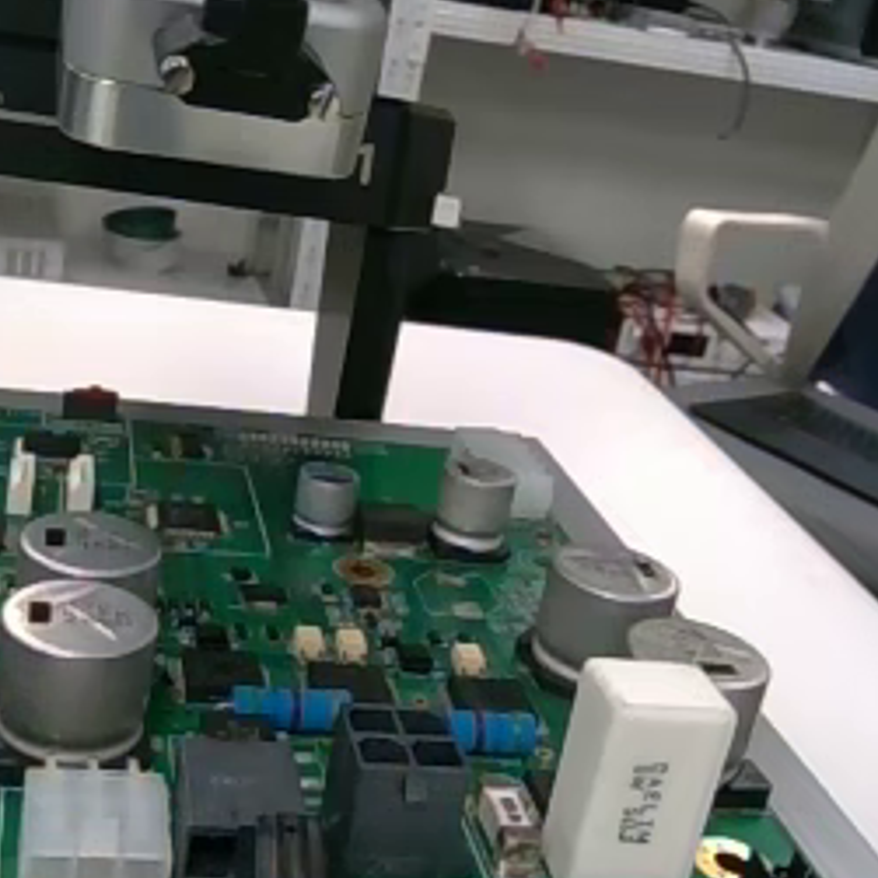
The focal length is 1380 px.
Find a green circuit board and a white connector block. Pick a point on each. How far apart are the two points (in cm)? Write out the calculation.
Green circuit board: pixel (253, 582), depth ≈ 21.3 cm
White connector block: pixel (638, 781), depth ≈ 14.3 cm
Gap across the image ≈ 4.6 cm
Depth gap = 21.3 − 14.3 = 7.0 cm
Distance = √(gap across the image² + depth gap²) = √(4.6² + 7.0²) = 8.4 cm
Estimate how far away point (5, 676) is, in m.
0.158
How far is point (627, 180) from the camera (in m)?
3.061
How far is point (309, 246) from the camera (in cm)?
272.5
